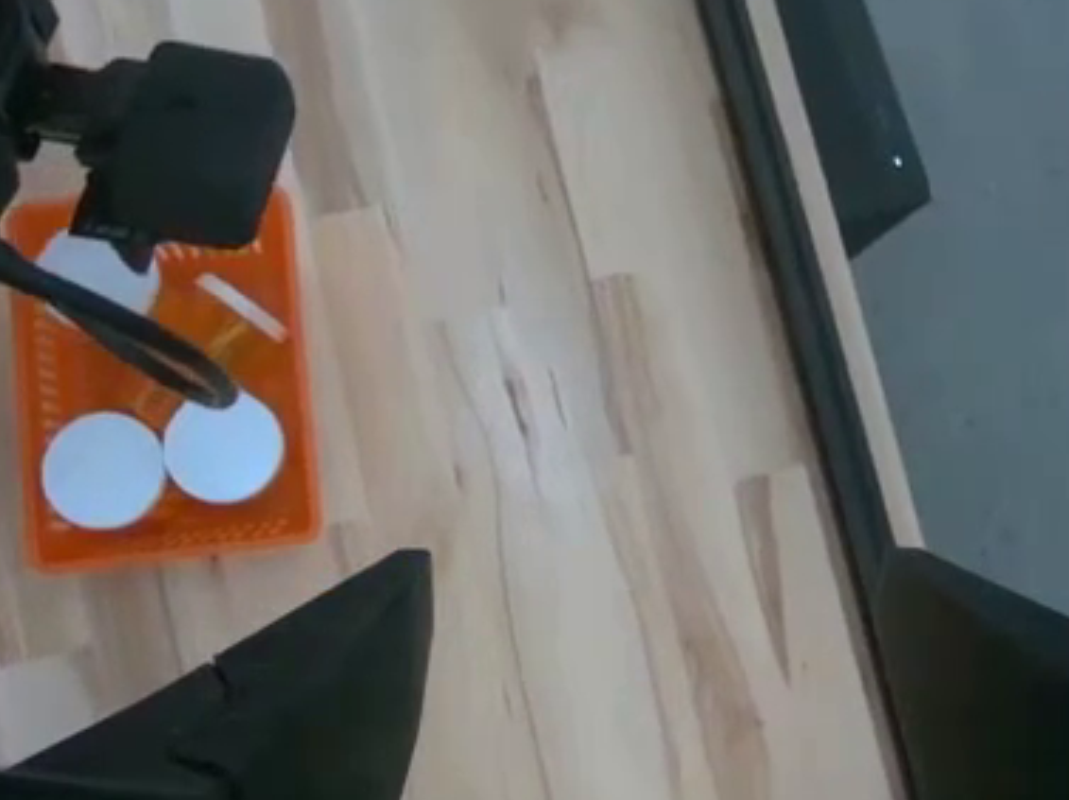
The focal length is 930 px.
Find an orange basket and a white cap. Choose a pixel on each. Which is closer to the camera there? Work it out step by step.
Orange basket: pixel (72, 378), depth ≈ 39.9 cm
White cap: pixel (103, 458), depth ≈ 35.7 cm
Depths: 35.7 < 39.9
Answer: white cap
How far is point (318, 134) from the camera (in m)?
0.46
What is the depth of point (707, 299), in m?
0.48
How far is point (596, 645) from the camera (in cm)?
44.5
